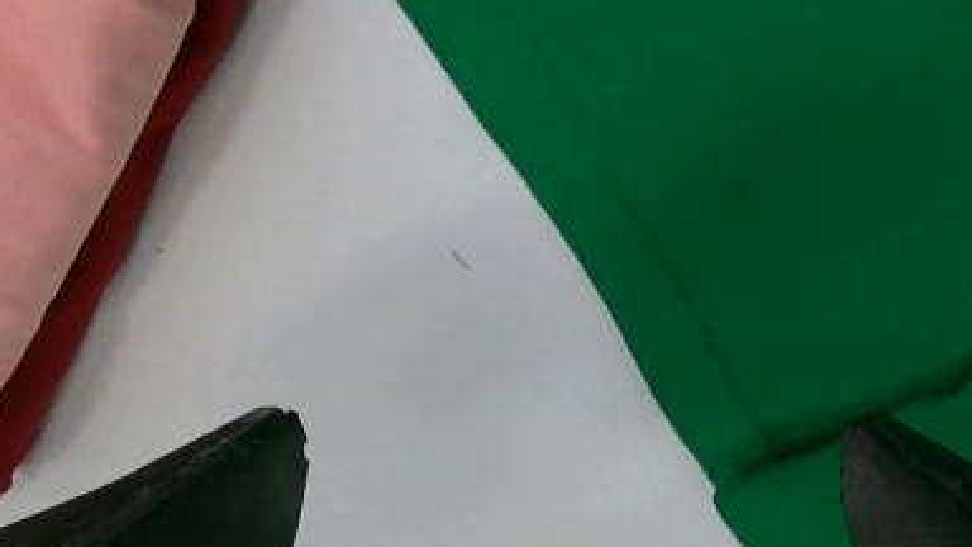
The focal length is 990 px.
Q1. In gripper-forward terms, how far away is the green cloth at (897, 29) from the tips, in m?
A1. 0.097

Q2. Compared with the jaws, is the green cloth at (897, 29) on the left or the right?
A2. right

